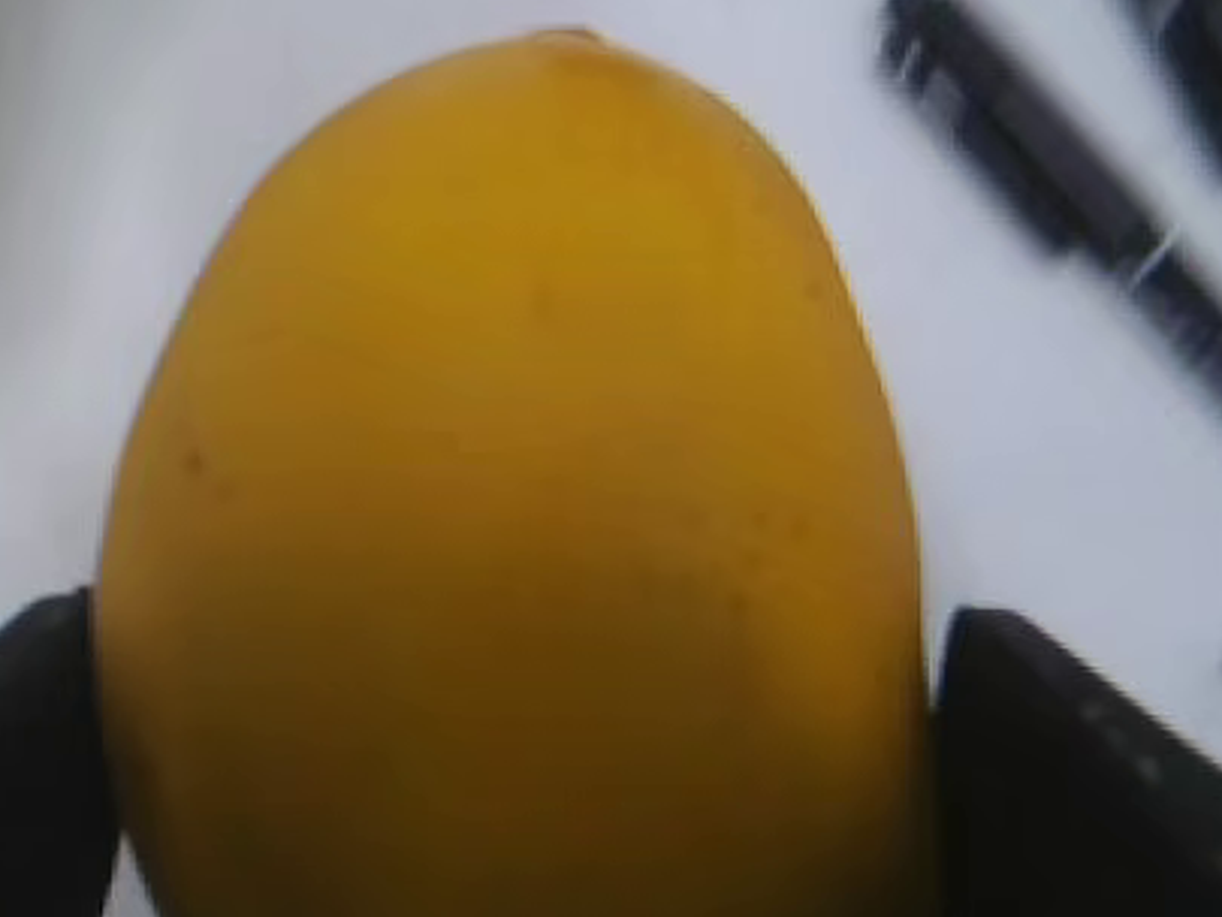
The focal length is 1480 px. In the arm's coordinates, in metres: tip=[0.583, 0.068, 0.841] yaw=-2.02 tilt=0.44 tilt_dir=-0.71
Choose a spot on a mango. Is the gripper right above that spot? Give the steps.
Mango: pixel (520, 553)
Spot straight below the gripper: (522, 752)
Offset right in the picture ≈ -0.005 m
Offset up in the picture ≈ 0.019 m
Picture right, in the arm's axes = (cos(yaw), sin(yaw)) = (cos(-2.02), sin(-2.02)) = (-0.434, -0.901)
Picture up, in the arm's axes = (-sin(yaw), cos(yaw)) = (0.901, -0.434)
Move = offset right × picture right + offset up × picture up = -0.005 × (-0.434, -0.901) + 0.019 × (0.901, -0.434) = (0.019, -0.004) m
New position = tip + move = (0.583, 0.068) + (0.019, -0.004) = (0.602, 0.064) m
Distance to move = √(0.019² + (-0.004)²) = 0.019 m
Lined up (within 0.02 m)? 0.019 < 0.02, so yes
